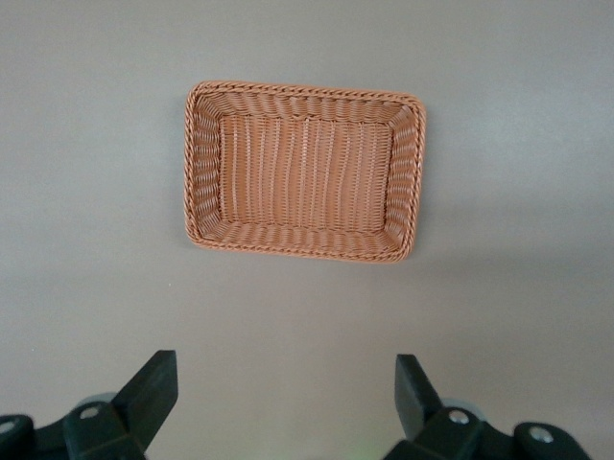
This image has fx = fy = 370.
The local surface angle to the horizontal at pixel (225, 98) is 65°.
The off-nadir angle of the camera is 9°.
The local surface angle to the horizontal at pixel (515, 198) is 0°.
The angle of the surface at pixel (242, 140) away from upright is 89°.
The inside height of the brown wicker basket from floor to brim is 57mm.
